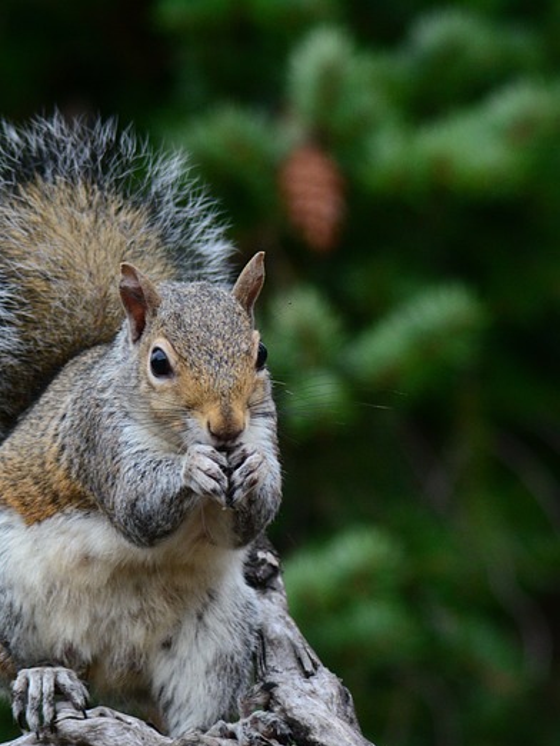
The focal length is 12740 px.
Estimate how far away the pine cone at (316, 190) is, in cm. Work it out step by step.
Edge pixels: (296, 146), (331, 247)
Actual size ≈ 3.9 cm
Size in pixels = √((331 - 296)² + (247 - 146)²) = 107 px
Distance from the camera = focal length · actual size / size in pixels = 12740 · 3.9 / 107 = 464.4 cm
